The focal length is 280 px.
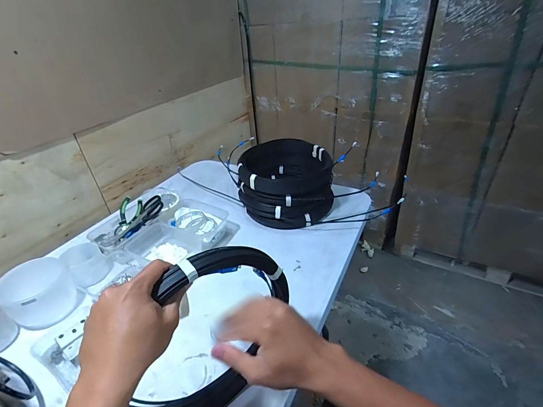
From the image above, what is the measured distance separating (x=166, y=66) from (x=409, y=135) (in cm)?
107.5

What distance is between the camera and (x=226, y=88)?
1.479 m

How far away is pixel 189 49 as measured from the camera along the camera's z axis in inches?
47.20

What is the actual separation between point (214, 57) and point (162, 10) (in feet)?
1.068

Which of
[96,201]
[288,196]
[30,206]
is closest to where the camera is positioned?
[288,196]

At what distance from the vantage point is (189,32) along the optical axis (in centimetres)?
117.0

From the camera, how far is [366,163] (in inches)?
57.97

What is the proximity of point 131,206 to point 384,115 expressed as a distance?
44.78 inches

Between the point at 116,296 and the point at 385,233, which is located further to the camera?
the point at 385,233

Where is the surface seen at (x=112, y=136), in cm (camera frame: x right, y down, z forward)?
(-56.7, -24.1, 101.5)

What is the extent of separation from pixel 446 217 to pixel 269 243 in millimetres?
1038

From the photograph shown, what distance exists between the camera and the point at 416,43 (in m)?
1.083

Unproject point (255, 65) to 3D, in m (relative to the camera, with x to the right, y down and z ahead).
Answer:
(-0.087, -0.735, 1.505)

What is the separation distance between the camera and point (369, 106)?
51.19 inches

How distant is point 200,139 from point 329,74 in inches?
26.88

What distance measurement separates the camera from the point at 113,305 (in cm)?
28.8

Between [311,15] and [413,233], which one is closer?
[311,15]

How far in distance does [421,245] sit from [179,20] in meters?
1.573

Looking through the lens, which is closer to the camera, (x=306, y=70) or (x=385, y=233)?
(x=306, y=70)

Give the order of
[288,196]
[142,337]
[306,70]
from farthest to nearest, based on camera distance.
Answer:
[306,70] > [288,196] > [142,337]

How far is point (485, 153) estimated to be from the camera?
3.789 ft

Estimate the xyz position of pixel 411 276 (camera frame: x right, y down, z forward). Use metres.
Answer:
(0.699, 0.366, 1.417)

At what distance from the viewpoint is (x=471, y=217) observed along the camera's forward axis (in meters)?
1.278
